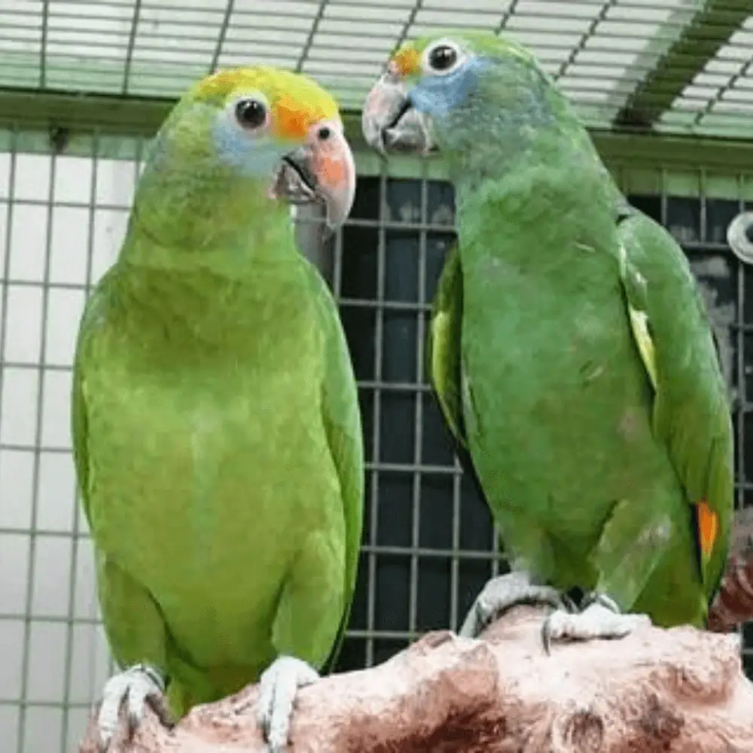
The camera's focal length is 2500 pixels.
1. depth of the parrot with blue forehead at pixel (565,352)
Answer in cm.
Approx. 95.0 centimeters.
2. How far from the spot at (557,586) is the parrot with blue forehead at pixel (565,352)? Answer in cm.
Approx. 10.0 centimeters.
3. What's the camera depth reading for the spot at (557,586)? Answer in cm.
Approx. 99.0 centimeters.
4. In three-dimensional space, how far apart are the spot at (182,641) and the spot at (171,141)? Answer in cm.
Approx. 19.1 centimeters.
